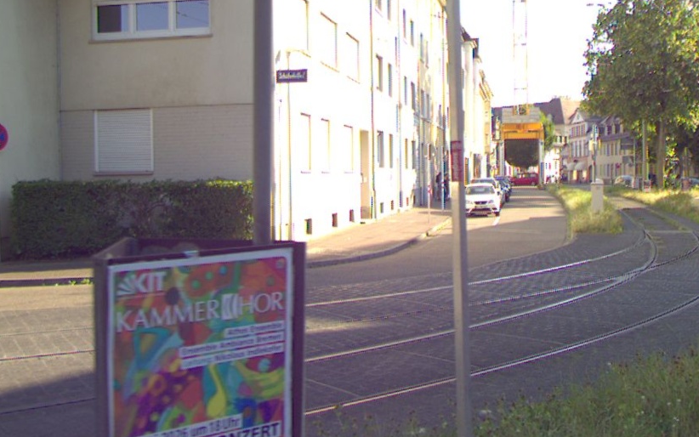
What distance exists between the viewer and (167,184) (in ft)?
59.4

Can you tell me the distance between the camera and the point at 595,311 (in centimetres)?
1063

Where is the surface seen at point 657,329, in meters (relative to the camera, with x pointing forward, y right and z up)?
(9.31, 3.36, -1.16)

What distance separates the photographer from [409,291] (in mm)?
12707

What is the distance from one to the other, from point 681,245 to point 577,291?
8.34 metres

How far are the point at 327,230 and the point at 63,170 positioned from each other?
7707 millimetres

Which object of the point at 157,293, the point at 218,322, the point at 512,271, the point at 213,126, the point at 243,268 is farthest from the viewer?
the point at 213,126

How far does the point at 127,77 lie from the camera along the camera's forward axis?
1935 cm

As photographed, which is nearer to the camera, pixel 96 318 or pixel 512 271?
pixel 96 318

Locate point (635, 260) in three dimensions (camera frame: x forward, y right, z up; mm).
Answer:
(16470, 5547, -770)

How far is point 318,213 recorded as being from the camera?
23.3 metres

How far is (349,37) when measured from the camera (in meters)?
28.1

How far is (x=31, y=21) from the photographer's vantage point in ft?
61.2

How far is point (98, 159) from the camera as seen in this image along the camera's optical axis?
19.7 m

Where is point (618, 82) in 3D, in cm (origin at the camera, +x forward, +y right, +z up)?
(5348, 1711, 834)

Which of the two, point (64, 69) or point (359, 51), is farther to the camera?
point (359, 51)

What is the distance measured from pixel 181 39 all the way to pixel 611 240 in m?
11.3

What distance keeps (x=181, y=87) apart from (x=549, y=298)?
10632 millimetres

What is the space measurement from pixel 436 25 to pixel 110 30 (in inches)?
1501

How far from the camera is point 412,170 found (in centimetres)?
4239

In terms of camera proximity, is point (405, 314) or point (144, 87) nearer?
point (405, 314)

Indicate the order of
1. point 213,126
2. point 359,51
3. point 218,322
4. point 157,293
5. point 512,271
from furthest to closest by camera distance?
point 359,51, point 213,126, point 512,271, point 157,293, point 218,322

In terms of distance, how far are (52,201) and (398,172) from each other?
2328 centimetres
